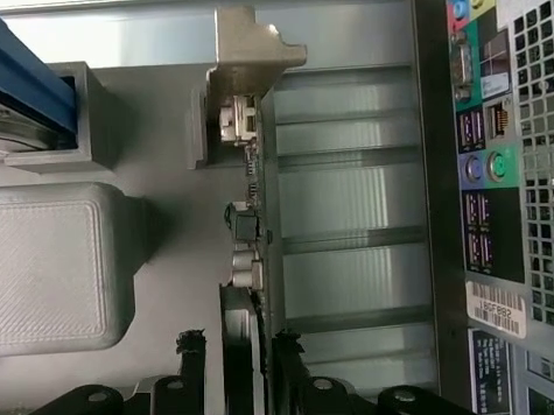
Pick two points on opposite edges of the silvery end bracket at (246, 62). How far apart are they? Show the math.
Physical size ≈ 1.9 cm
Endpoints: (217, 61), (300, 66)
Apparent size = √((300 − 217)² + (66 − 61)²) = 83 px
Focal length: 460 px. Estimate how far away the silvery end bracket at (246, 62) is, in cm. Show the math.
Distance from the camera = focal length × physical size / apparent size = 460 × 1.9 / 83 = 10.5 cm
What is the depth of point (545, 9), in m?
0.151
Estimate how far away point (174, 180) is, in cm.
21.4
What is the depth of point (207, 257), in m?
0.216
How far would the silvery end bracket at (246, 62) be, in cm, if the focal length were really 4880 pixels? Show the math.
Distance from the camera = focal length × physical size / apparent size = 4880 × 1.9 / 83 = 111.7 cm
